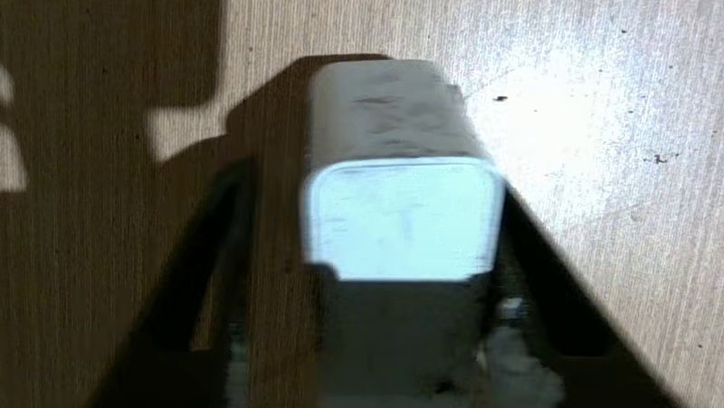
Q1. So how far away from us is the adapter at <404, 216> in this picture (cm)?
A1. The adapter at <404, 216> lies at roughly 9.4 centimetres from the camera.

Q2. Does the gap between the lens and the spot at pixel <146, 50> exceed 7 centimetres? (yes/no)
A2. Yes

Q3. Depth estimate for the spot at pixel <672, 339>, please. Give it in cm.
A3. The scene depth at the spot at pixel <672, 339> is 16.0 centimetres.

